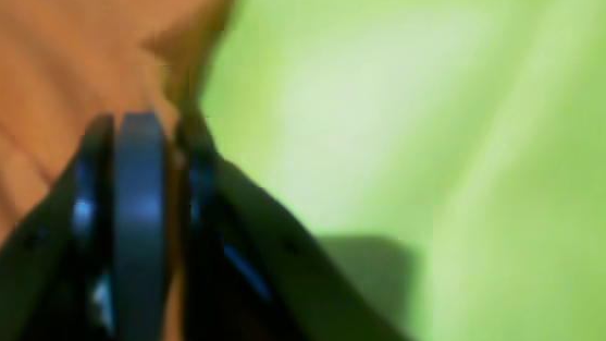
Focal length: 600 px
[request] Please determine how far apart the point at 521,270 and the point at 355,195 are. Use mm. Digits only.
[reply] 48
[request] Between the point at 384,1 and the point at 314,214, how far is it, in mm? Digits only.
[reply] 58
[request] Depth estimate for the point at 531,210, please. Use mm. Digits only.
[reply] 174
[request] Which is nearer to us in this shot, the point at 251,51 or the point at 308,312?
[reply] point at 308,312
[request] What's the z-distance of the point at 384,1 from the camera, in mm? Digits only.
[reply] 166
